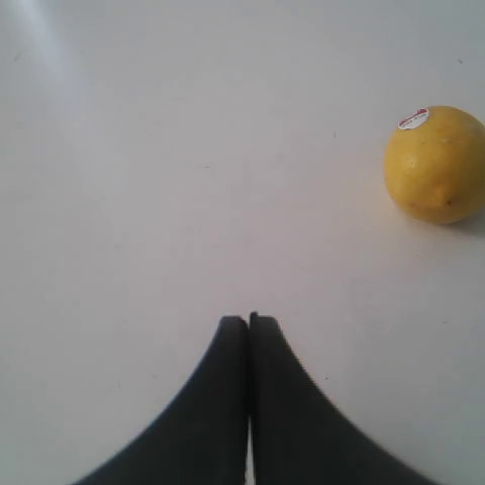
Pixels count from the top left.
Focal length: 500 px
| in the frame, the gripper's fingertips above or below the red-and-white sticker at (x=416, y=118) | below |
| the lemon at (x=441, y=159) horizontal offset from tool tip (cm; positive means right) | +9.2 |
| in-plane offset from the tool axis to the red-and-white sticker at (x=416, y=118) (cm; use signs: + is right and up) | (+8.8, +3.1) |
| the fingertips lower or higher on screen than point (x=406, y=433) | higher |
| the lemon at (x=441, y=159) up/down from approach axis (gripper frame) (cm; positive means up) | +1.6 |
